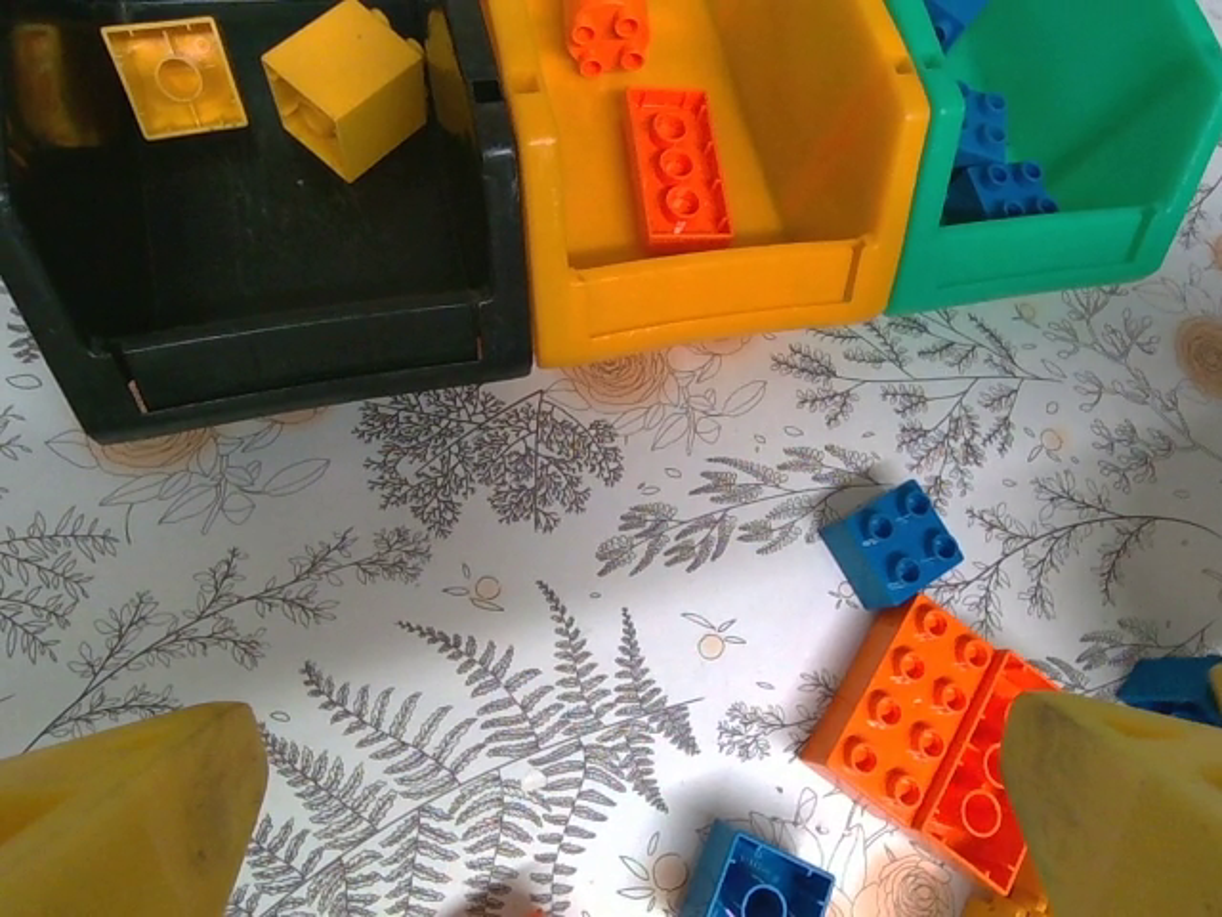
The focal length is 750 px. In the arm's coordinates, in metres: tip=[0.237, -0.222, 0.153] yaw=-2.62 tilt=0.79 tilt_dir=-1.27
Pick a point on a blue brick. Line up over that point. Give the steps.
Blue brick: at (892, 545)
Where the gripper would land: (529, 714)
Offset right in the image ≈ 0.114 m
Offset up in the image ≈ 0.051 m
Image right, in the arm's axes = (cos(yaw), sin(yaw)) = (cos(-2.62), sin(-2.62)) = (-0.867, -0.498)
Image up, in the arm's axes = (-sin(yaw), cos(yaw)) = (0.498, -0.867)
Move = offset right × image right + offset up × image up = 0.114 × (-0.867, -0.498) + 0.051 × (0.498, -0.867) = (-0.073, -0.101) m
Target = tip + move = (0.237, -0.222) + (-0.073, -0.101) = (0.164, -0.323) m
Length of the move = √((-0.073)² + (-0.101)²) = 0.125 m
Lined up already (within 0.02 m)? 0.125 ≥ 0.02, so no
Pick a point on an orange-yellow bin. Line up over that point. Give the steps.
Orange-yellow bin: at (812, 85)
Where the gripper would land: (529, 714)
Offset right in the image ≈ 0.084 m
Offset up in the image ≈ 0.200 m
Image right, in the arm's axes = (cos(yaw), sin(yaw)) = (cos(-2.62), sin(-2.62)) = (-0.867, -0.498)
Image up, in the arm's axes = (-sin(yaw), cos(yaw)) = (0.498, -0.867)
Move = offset right × image right + offset up × image up = 0.084 × (-0.867, -0.498) + 0.200 × (0.498, -0.867) = (0.027, -0.215) m
Target = tip + move = (0.237, -0.222) + (0.027, -0.215) = (0.264, -0.437) m
Length of the move = √(0.027² + (-0.215)²) = 0.217 m
Lined up already (within 0.02 m)? 0.217 ≥ 0.02, so no
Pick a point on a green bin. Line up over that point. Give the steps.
Green bin: at (1110, 85)
Where the gripper would land: (529, 714)
Offset right in the image ≈ 0.205 m
Offset up in the image ≈ 0.221 m
Image right, in the arm's axes = (cos(yaw), sin(yaw)) = (cos(-2.62), sin(-2.62)) = (-0.867, -0.498)
Image up, in the arm's axes = (-sin(yaw), cos(yaw)) = (0.498, -0.867)
Move = offset right × image right + offset up × image up = 0.205 × (-0.867, -0.498) + 0.221 × (0.498, -0.867) = (-0.068, -0.294) m
Target = tip + move = (0.237, -0.222) + (-0.068, -0.294) = (0.169, -0.516) m
Length of the move = √((-0.068)² + (-0.294)²) = 0.302 m
Lined up already (within 0.02 m)? 0.302 ≥ 0.02, so no
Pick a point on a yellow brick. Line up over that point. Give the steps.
Yellow brick: at (346, 77)
Where the gripper would land: (529, 714)
Offset right in the image ≈ -0.066 m
Offset up in the image ≈ 0.189 m
Image right, in the arm's axes = (cos(yaw), sin(yaw)) = (cos(-2.62), sin(-2.62)) = (-0.867, -0.498)
Image up, in the arm's axes = (-sin(yaw), cos(yaw)) = (0.498, -0.867)
Move = offset right × image right + offset up × image up = -0.066 × (-0.867, -0.498) + 0.189 × (0.498, -0.867) = (0.151, -0.131) m
Target = tip + move = (0.237, -0.222) + (0.151, -0.131) = (0.388, -0.353) m
Length of the move = √(0.151² + (-0.131)²) = 0.200 m
Lined up already (within 0.02 m)? 0.200 ≥ 0.02, so no
